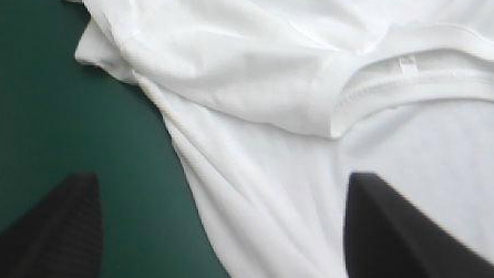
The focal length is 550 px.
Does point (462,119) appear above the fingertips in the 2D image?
yes
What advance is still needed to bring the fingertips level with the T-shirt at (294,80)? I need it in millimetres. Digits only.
340
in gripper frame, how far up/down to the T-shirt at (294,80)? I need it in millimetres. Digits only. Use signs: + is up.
-108
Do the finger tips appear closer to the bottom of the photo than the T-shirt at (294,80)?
yes
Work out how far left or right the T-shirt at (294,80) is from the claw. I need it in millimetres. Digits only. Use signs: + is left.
-65
